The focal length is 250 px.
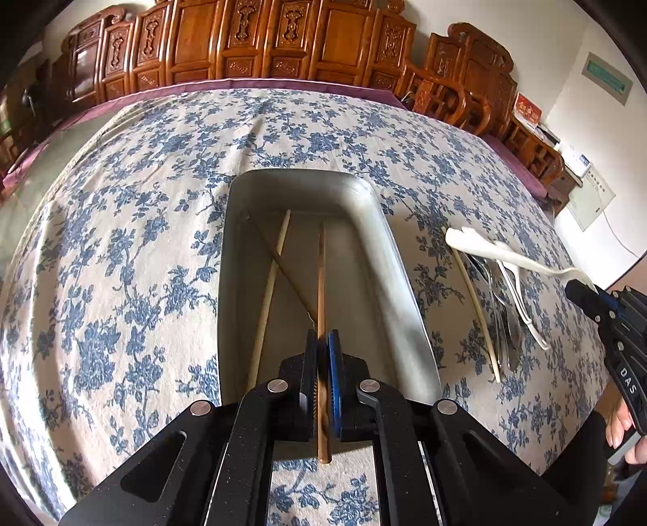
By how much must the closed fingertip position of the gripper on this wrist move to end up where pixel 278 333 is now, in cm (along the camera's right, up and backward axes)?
(-3.3, -0.8, -4.9)

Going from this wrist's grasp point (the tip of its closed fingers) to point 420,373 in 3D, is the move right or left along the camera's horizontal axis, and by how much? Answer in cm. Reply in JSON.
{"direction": "right", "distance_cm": 6.4}

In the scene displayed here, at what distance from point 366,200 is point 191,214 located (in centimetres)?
17.6

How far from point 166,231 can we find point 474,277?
1.120 ft

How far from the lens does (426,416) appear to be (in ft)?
0.216

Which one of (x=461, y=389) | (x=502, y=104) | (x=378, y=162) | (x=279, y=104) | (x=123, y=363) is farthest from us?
(x=502, y=104)

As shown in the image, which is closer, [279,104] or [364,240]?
[364,240]

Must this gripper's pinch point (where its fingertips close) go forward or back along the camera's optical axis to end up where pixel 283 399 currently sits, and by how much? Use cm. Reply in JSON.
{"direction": "back", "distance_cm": 5.7}

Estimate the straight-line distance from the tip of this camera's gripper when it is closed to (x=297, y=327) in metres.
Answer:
0.059

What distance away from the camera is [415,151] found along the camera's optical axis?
393 millimetres

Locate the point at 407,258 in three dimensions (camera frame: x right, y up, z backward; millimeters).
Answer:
(88, 18, -247)

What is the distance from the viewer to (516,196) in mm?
431

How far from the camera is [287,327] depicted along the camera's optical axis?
184 millimetres

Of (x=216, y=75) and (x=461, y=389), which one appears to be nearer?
(x=461, y=389)

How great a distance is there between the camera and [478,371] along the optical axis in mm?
192

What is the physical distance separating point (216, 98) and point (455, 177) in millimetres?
512

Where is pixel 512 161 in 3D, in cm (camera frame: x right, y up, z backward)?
(94.7, 57.1, -87.8)

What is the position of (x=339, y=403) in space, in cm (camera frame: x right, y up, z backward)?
(0.5, -4.1, -7.3)

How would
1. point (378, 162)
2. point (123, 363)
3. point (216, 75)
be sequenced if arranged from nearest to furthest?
point (123, 363) → point (378, 162) → point (216, 75)

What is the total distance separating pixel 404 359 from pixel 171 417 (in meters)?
0.174

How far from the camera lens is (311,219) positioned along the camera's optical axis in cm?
24.2

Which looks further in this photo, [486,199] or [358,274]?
[486,199]

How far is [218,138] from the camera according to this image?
30.9cm

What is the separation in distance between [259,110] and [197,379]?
44.2 cm

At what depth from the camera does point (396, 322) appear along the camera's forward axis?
0.178 meters

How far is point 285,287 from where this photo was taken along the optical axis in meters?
0.201

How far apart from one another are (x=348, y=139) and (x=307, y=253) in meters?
0.253
